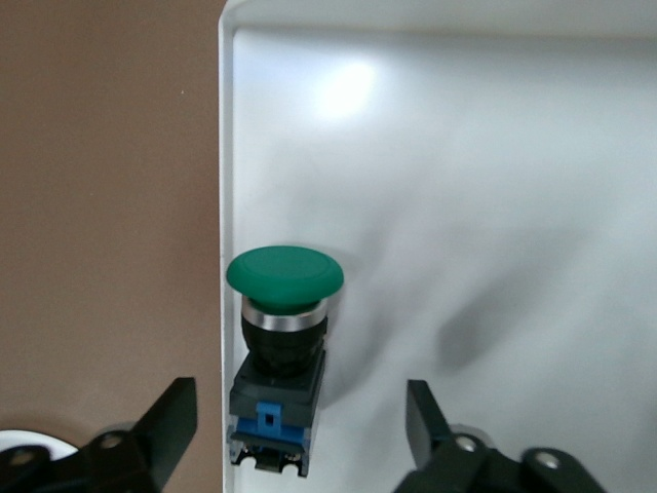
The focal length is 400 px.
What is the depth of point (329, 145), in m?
0.191
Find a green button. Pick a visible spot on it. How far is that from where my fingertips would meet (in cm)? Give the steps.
Where the fingertips would meet: at (304, 392), depth ~ 16.4 cm
Green button: at (283, 279), depth ~ 12.9 cm
Forward = object depth - fingertip depth = 12.9 - 16.4 = -3.5 cm
Right of the fingertips ~ -0.4 cm
Down from the fingertips ~ -4.9 cm
Total distance = sqrt(forward**2 + right**2 + down**2) = sqrt((-3.5)**2 + (-0.4)**2 + (-4.9)**2) = 6.0 cm
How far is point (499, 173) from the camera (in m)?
0.188
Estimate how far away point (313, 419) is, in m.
0.144
